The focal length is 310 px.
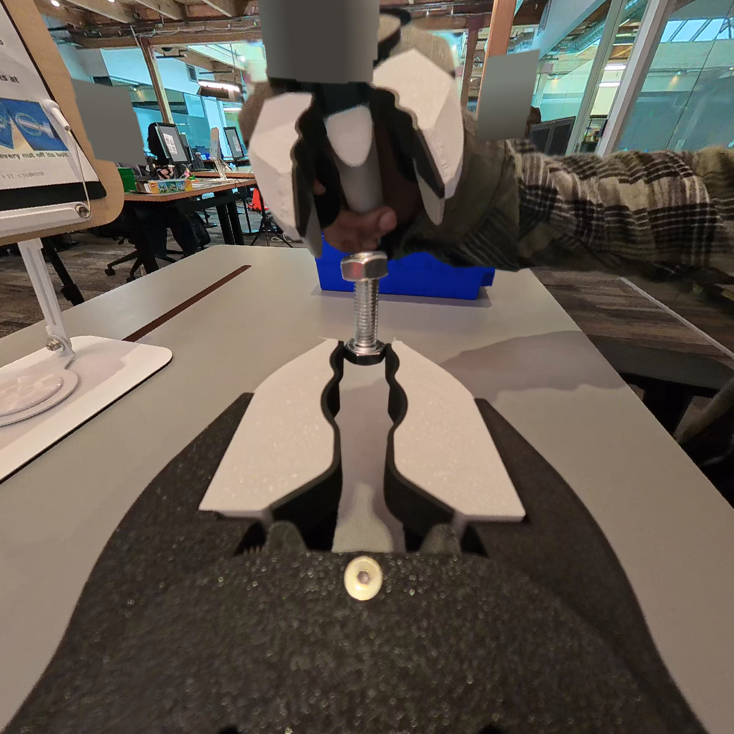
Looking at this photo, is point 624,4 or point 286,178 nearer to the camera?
point 286,178

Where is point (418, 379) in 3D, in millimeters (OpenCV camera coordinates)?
(17, 4, 103)

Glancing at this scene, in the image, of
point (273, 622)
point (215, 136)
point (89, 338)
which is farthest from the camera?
point (215, 136)

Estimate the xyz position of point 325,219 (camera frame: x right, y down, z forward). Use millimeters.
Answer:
(-25, -89, 186)

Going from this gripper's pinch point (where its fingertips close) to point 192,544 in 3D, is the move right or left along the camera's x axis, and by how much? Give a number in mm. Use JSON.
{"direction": "left", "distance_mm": 31}

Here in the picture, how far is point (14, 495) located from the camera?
8.58 inches

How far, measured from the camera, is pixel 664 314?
2170 mm

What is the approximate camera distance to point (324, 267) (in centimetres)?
51.2

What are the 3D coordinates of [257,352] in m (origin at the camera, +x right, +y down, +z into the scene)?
(-0.134, -0.018, 0.375)

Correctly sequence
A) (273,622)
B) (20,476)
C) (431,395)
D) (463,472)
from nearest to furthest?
(273,622)
(463,472)
(431,395)
(20,476)

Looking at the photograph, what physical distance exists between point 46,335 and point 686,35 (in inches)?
184.77

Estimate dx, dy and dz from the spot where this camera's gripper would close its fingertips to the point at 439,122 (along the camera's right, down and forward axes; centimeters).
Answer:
(2.6, -7.6, -3.6)

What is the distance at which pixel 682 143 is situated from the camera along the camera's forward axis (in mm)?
2595

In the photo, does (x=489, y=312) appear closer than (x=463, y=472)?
No

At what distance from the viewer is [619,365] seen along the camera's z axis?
43.3cm

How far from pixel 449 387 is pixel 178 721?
0.286 feet

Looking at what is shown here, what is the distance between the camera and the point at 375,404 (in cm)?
29.8

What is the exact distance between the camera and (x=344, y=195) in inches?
7.70

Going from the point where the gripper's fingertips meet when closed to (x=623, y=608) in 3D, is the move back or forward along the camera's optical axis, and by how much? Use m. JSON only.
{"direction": "back", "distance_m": 0.093}

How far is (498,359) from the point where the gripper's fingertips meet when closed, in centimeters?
26.8

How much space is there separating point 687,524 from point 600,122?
5692 millimetres

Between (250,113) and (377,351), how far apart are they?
0.131m

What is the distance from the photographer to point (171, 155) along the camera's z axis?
9.005 feet

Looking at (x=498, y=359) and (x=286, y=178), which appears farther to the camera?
(x=498, y=359)

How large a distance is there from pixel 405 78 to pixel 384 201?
77mm

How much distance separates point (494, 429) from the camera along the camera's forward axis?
0.084m

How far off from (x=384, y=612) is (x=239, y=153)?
178.99 inches
